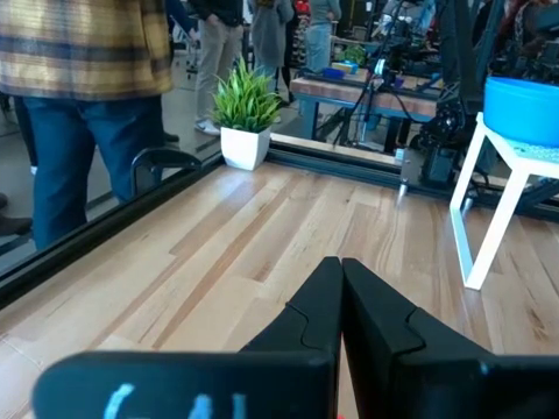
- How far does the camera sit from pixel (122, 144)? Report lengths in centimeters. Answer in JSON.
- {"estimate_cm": 104.2}
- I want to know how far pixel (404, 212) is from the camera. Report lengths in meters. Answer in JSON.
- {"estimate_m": 0.568}
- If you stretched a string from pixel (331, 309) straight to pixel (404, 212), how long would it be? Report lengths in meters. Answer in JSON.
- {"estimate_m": 0.529}
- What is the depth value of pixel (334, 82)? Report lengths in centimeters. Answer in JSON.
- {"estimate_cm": 181.5}
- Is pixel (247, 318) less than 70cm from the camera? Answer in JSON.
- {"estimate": true}
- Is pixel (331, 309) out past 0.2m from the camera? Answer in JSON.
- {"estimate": false}
